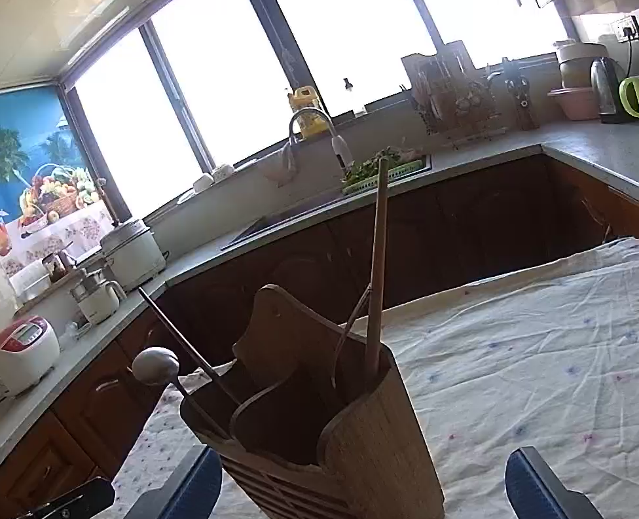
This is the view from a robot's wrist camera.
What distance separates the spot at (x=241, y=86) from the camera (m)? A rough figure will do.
It's 1.96 metres away.
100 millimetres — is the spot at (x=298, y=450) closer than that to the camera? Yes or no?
No
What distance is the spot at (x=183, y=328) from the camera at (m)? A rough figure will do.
1.55 metres from the camera.
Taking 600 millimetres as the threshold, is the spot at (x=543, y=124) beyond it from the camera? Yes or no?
Yes
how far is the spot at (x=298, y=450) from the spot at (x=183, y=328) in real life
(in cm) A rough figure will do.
Just about 144 centimetres.
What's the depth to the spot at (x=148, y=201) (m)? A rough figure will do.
It's roughly 2.30 metres from the lens.
